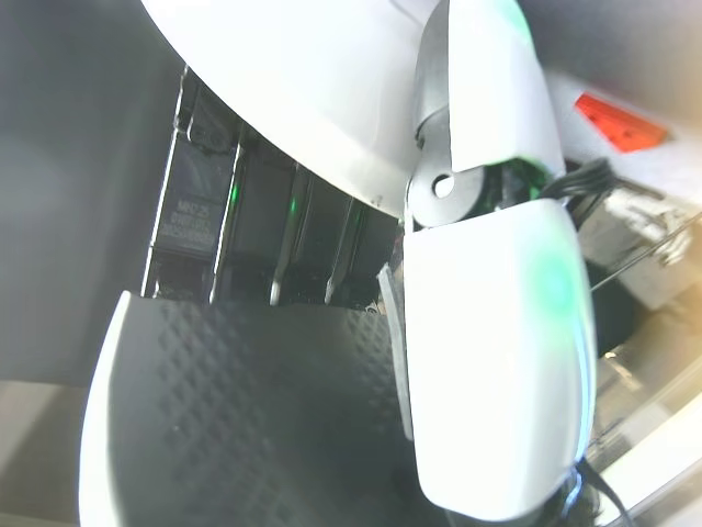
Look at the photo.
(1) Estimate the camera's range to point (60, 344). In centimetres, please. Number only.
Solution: 80.7
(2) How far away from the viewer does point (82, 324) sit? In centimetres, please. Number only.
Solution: 80.2
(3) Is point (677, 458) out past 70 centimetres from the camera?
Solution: no
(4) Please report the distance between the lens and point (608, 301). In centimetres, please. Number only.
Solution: 131.2
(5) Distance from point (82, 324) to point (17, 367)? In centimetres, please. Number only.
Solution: 18.4
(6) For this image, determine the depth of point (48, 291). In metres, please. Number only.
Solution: 0.728
